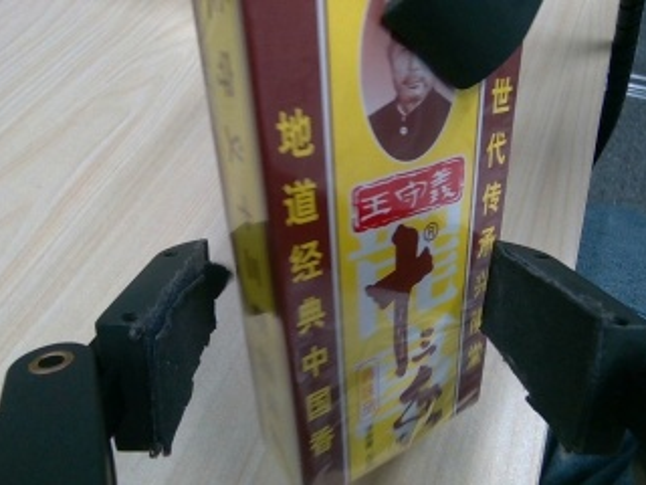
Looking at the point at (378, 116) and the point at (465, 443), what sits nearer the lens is the point at (378, 116).
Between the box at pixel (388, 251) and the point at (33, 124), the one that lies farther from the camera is the point at (33, 124).
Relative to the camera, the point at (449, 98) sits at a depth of 71 mm.
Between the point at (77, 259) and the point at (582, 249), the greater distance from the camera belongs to the point at (582, 249).
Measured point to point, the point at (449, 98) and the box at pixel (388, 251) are 27 mm apart.
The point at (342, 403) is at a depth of 94 mm.
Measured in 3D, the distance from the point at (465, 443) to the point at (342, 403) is 72 mm.
